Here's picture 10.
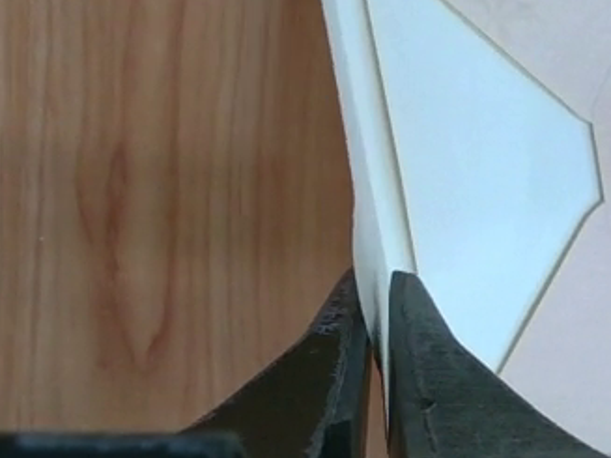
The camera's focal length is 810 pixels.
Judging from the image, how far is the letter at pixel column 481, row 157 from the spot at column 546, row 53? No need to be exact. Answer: approx. 3 centimeters
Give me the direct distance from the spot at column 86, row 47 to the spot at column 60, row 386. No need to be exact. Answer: approx. 7 centimeters
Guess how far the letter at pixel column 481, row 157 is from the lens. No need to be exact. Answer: approx. 17 centimeters
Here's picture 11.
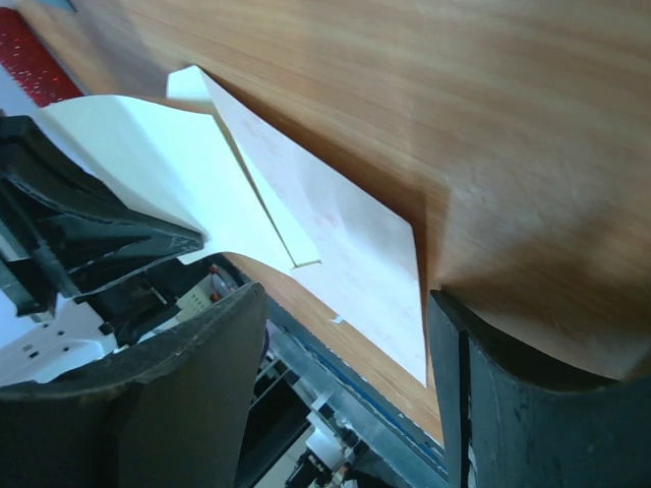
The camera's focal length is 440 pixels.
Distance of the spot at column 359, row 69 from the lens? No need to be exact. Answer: approx. 10 centimeters
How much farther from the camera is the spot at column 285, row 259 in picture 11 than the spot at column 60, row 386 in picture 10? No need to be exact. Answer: 8 centimeters
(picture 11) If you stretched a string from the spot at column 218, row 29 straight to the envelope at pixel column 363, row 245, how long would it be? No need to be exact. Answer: approx. 9 centimeters
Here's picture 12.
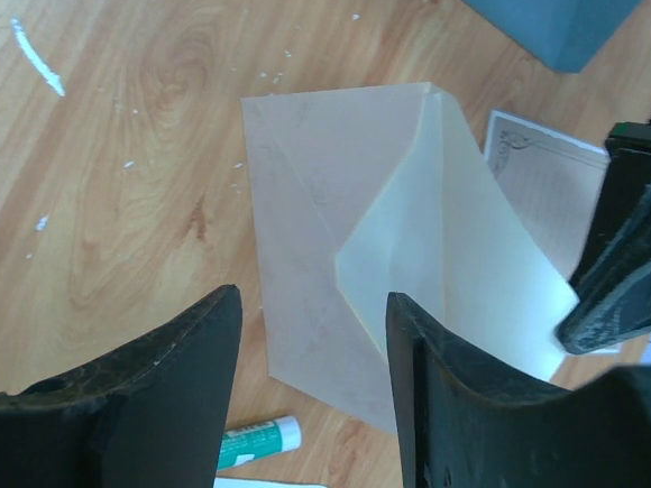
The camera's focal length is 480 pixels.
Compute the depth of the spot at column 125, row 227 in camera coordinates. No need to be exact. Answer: approx. 24 centimeters
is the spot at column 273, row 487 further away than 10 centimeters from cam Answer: yes
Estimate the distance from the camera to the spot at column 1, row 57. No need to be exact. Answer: approx. 20 centimeters
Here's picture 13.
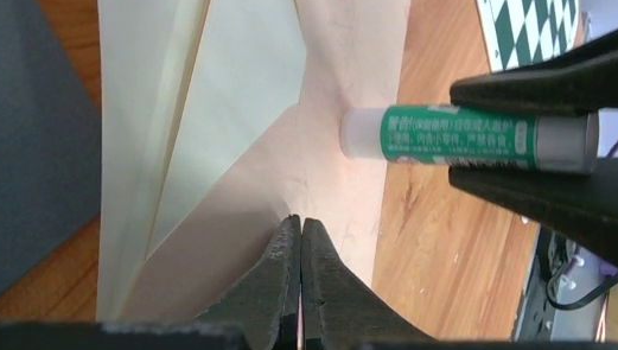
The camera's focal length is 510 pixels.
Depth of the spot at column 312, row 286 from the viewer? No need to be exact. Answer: approx. 10 centimeters
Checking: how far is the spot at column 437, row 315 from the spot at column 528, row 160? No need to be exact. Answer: approx. 14 centimeters
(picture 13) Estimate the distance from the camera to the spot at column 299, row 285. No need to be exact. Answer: approx. 10 centimeters
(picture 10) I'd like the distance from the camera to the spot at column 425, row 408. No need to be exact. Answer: approx. 9 centimeters
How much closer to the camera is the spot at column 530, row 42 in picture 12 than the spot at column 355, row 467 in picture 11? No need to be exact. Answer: 75 centimeters
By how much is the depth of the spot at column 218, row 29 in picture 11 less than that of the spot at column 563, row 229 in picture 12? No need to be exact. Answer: 26 centimeters
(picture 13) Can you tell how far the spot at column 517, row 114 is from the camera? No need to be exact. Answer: approx. 14 centimeters
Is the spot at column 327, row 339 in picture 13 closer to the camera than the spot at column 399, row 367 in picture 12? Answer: yes
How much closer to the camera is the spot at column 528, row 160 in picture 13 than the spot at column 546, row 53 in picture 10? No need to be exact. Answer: 3 centimeters
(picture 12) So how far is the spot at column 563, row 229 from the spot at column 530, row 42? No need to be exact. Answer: approx. 16 centimeters
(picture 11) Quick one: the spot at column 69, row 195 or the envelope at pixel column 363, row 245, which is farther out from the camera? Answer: the spot at column 69, row 195
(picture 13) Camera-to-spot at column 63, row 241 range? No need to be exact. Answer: approx. 10 centimeters
